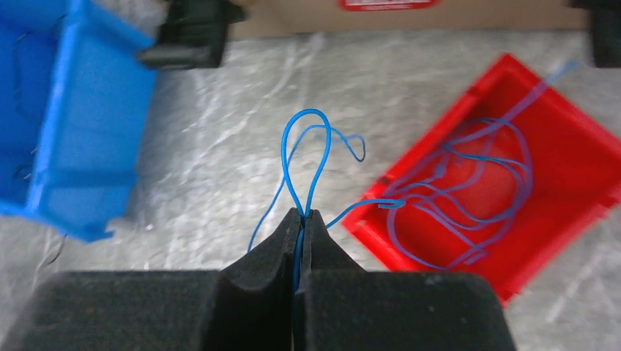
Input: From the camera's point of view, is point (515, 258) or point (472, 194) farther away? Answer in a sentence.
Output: My answer is point (472, 194).
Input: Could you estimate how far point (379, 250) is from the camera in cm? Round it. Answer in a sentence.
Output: The camera is 27cm from point (379, 250).
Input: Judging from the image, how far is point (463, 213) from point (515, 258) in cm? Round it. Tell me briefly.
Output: Best guess: 7cm.
